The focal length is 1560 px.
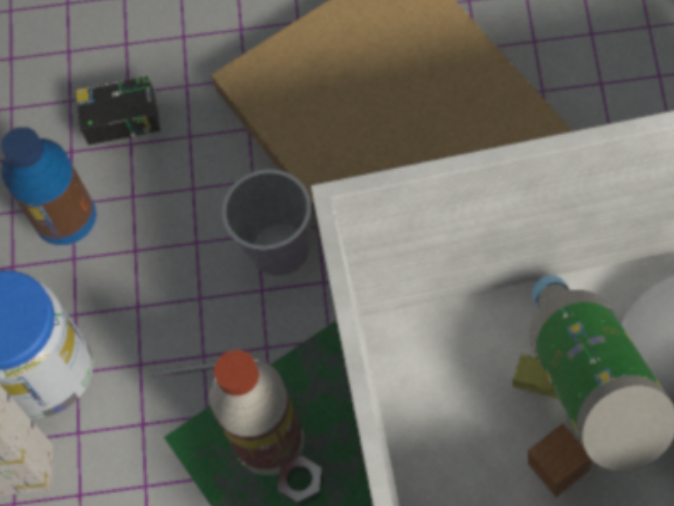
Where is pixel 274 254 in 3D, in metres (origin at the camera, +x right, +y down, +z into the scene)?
(-0.049, 0.001, 1.263)

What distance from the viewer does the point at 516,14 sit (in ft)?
4.606

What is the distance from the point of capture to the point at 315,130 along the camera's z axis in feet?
4.405

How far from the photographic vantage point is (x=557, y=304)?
1.183 m

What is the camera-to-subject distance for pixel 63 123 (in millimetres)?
1406

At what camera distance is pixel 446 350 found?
1271 millimetres

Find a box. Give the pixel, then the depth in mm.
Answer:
[382,84], 1355 mm

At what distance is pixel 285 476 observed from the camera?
1.226 meters

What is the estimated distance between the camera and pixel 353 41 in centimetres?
137.7

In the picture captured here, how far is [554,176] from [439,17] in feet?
0.983

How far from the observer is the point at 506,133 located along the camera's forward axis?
1.321m

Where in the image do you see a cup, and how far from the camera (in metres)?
(269, 220), 1.330 metres

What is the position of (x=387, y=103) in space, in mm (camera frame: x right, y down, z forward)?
(43, -129, 1346)
